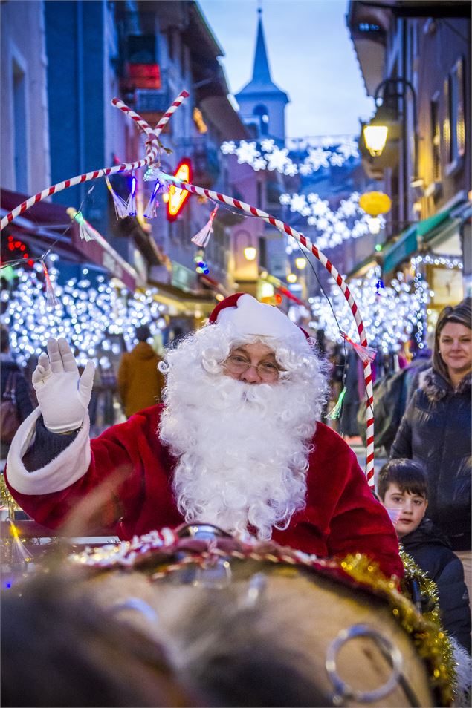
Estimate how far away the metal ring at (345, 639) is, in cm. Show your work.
Opposite edges: (363, 624), (363, 704)
Real span ≈ 16.5 cm
Span in pixels = 704 - 624 = 80 px
Focal length ≈ 880 px
Distance = focal length * real span / span in pixels = 880 * 16.5 / 80 = 181.5 cm
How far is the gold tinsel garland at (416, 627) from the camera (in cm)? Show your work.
Opposite edges: (350, 554), (454, 697)
Real span ≈ 43.1 cm
Span in pixels = sqrt((454 - 350)^2 + (697 - 554)^2) = 177 px
Distance = focal length * real span / span in pixels = 880 * 43.1 / 177 = 214.3 cm
